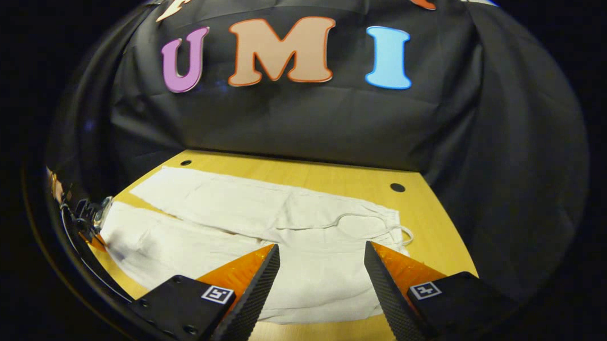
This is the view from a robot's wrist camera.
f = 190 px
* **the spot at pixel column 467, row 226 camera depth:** 500 mm
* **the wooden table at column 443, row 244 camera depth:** 291 mm
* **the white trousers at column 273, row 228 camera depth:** 355 mm
